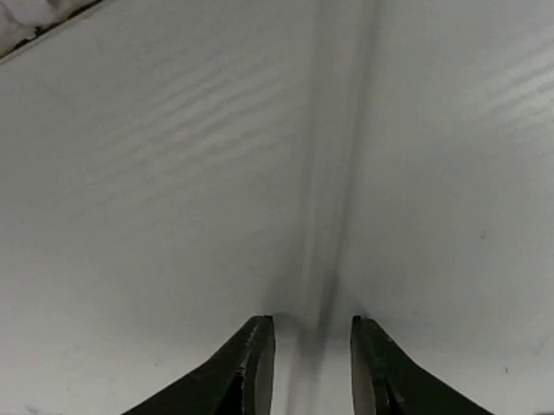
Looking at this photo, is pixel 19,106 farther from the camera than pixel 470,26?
yep
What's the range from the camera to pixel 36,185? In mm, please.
144mm
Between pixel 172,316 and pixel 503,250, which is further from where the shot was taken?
pixel 172,316
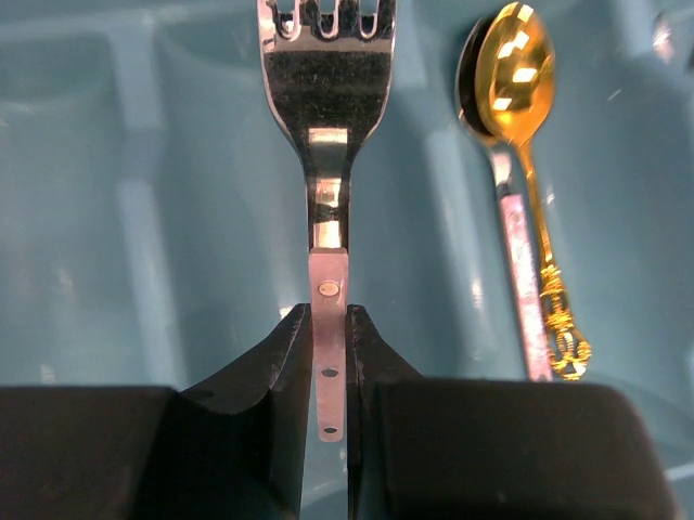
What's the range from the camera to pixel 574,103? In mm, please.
235mm
